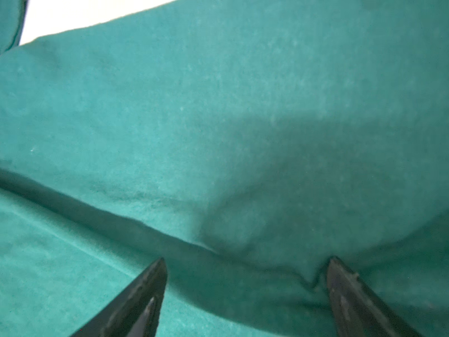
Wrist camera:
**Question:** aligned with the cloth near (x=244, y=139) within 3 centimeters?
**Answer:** no

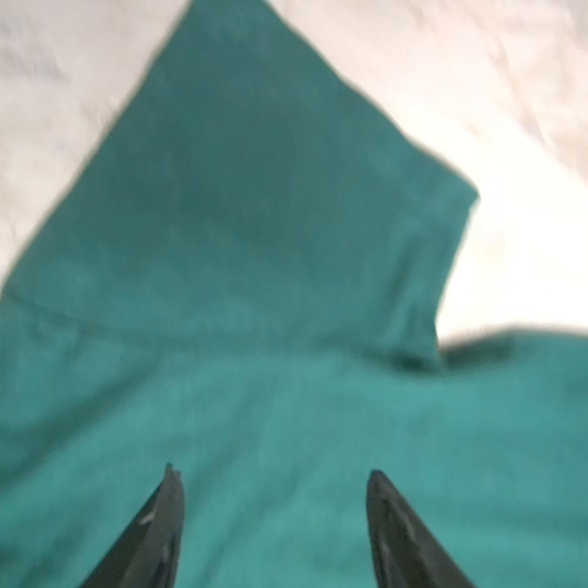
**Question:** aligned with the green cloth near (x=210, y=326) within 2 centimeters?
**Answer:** no

